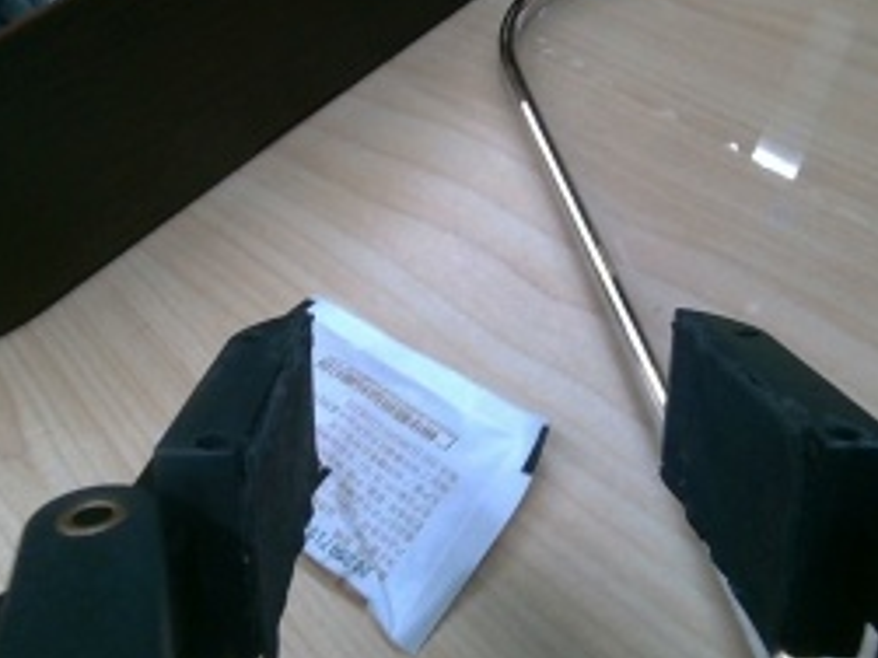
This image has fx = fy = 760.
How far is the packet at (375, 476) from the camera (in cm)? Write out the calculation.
Actual span ≈ 4.7 cm
Edges: (325, 568), (437, 365)
Span in pixels = √((437 − 325)² + (568 − 365)²) = 232 px
Distance from the camera = focal length × actual span ÷ span in pixels = 760 × 4.7 ÷ 232 = 15.4 cm
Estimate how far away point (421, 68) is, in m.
0.221
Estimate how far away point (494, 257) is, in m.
0.181
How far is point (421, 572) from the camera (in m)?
0.140
